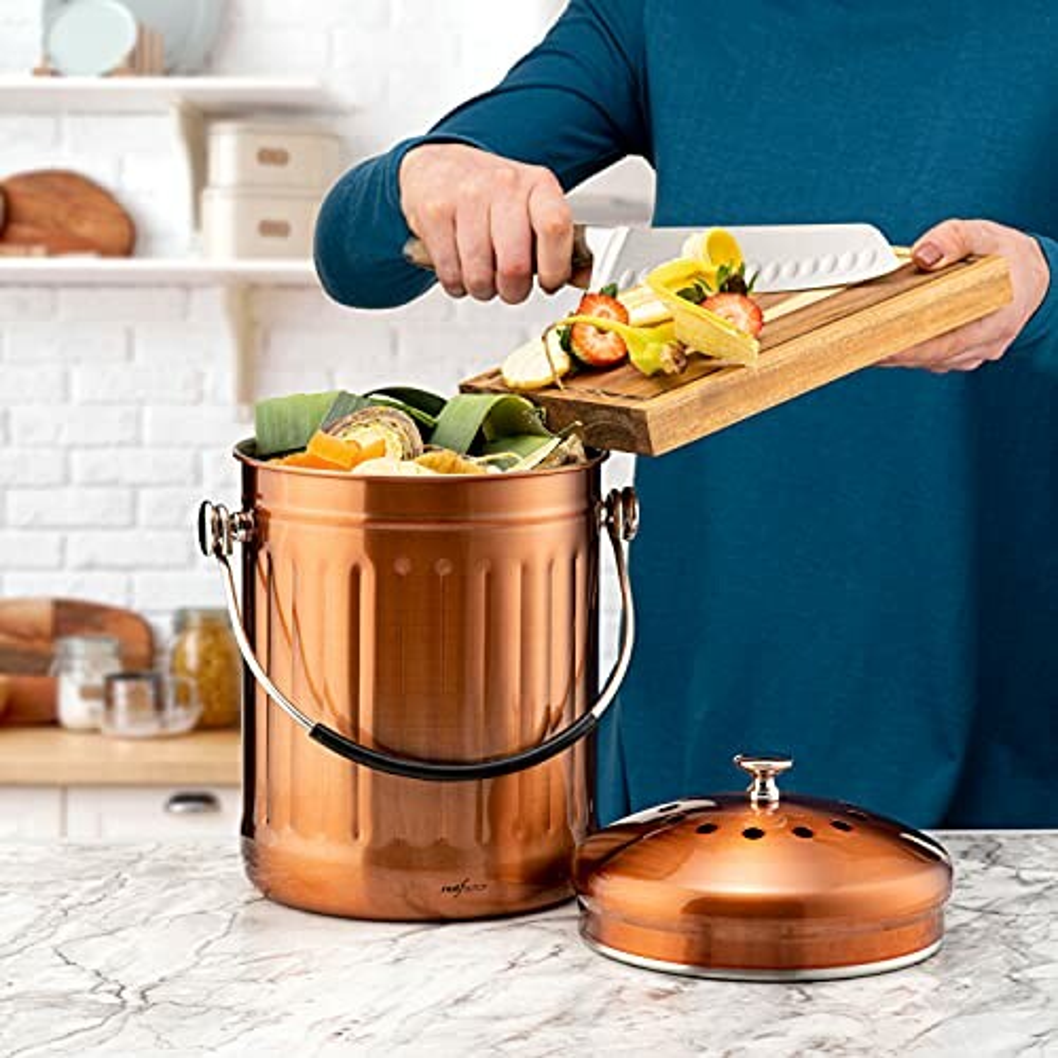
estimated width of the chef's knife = 0.04 meters
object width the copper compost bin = 0.21 meters
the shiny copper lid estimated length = 0.20 meters
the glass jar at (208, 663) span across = 0.08 meters
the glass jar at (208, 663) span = 0.15 meters
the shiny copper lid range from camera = 1.63 meters
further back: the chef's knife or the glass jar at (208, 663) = The glass jar
